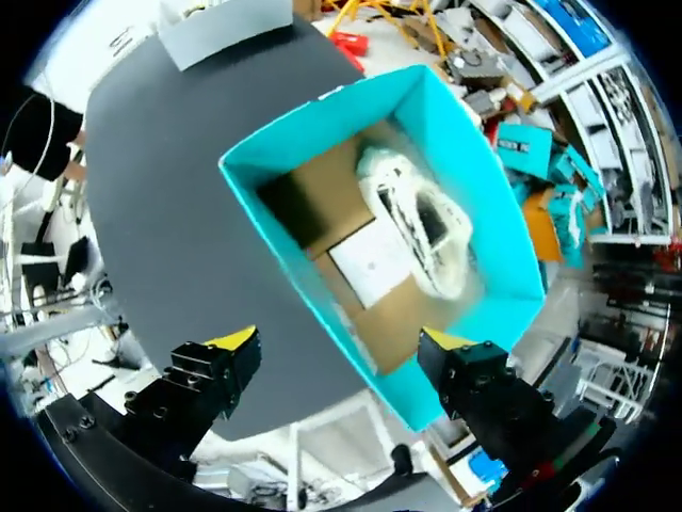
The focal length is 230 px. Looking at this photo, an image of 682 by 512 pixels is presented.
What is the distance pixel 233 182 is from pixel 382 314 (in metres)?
0.296

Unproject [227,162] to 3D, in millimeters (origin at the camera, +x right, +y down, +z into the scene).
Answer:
(-110, -88, 188)

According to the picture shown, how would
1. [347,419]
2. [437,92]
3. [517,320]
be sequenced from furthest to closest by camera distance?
[347,419] → [517,320] → [437,92]

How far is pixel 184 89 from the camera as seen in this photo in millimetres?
297

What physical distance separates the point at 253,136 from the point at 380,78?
0.161 meters

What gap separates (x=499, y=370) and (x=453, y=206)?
0.249 metres

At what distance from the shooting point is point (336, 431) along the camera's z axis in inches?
42.18

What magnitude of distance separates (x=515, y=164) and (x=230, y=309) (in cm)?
141.8

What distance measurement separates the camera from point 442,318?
1.245 ft

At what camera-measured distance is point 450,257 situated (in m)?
0.329

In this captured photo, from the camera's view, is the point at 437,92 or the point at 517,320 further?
the point at 517,320

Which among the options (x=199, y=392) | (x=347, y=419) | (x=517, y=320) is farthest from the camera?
(x=347, y=419)

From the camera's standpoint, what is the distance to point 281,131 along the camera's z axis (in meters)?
0.206

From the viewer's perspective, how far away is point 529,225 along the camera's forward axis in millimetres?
903

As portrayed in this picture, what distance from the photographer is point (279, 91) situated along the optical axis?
0.332m

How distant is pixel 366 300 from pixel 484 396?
31.3 cm

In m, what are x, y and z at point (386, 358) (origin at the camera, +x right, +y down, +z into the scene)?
(0.081, 0.188, 0.366)

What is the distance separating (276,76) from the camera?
12.96 inches

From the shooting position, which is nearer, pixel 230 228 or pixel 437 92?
pixel 437 92

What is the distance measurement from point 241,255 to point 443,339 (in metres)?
0.317

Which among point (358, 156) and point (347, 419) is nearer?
point (358, 156)

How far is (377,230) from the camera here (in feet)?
1.183

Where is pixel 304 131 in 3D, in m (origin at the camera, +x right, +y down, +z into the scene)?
(-0.043, -0.142, 0.236)
